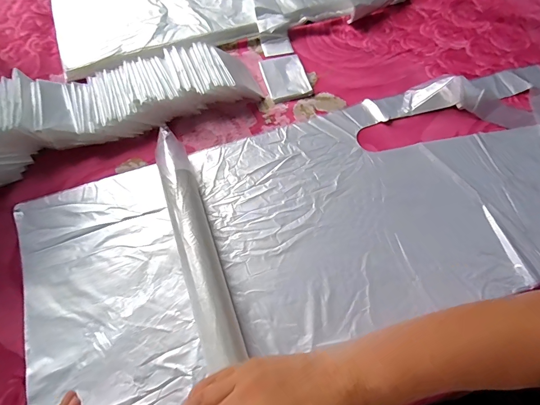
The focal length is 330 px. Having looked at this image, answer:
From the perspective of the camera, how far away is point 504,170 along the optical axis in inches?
17.36

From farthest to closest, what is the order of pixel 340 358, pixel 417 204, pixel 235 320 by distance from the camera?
pixel 417 204, pixel 235 320, pixel 340 358

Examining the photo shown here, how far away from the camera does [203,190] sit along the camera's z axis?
1.418 ft

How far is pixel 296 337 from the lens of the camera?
0.354 meters

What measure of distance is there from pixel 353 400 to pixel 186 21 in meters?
0.574

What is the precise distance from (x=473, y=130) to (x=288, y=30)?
32.8 cm

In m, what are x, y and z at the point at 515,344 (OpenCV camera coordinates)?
(0.186, 0.107, 0.253)

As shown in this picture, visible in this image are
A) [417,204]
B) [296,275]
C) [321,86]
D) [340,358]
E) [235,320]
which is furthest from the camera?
[321,86]

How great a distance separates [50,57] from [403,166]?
564 millimetres

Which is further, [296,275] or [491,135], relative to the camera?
[491,135]

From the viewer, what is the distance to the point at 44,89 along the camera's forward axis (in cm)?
44.4

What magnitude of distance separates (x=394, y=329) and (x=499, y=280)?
200 millimetres

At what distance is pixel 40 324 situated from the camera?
0.358m

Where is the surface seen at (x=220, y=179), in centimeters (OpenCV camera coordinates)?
(-6.6, -3.0, 44.0)

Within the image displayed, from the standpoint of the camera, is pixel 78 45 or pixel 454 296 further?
pixel 78 45

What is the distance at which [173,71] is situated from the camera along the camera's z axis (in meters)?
0.468

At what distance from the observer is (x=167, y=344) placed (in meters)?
0.350

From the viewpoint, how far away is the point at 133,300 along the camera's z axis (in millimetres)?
370

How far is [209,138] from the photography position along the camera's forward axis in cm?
47.0

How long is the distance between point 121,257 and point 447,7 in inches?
26.15

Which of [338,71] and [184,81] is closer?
[184,81]

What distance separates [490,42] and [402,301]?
0.467 meters

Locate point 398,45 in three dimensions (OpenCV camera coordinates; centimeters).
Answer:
(21.3, -26.0, 55.3)
